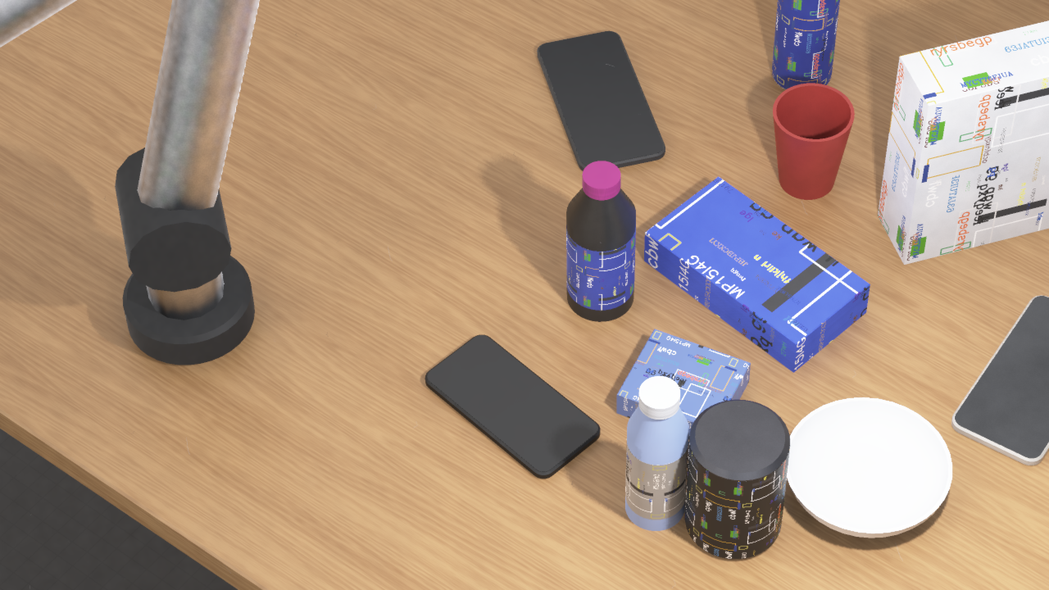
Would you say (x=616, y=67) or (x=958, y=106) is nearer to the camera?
(x=958, y=106)

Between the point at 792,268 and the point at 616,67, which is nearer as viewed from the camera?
the point at 792,268

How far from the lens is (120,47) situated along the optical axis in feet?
7.36

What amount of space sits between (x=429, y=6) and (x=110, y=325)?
1.485 ft

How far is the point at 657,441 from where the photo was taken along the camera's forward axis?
1813mm

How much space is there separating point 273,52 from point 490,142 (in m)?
0.23

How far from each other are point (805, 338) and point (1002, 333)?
0.564 ft

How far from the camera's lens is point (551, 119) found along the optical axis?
7.142ft

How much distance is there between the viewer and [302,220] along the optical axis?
6.908 feet

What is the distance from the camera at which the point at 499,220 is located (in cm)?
210.1

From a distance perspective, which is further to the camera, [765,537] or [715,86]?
[715,86]

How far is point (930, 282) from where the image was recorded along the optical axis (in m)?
2.05

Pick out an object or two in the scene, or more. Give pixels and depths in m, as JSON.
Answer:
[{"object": "can", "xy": [736, 478], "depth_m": 1.794}, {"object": "phone", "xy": [1013, 392], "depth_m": 1.964}]

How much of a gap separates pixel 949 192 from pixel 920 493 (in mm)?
260

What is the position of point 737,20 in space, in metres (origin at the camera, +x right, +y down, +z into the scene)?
(0.193, -0.250, 2.253)

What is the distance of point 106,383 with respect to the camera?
2.00m

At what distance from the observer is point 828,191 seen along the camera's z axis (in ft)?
6.93

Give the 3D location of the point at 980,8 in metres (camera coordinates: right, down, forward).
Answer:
(0.416, -0.261, 2.257)
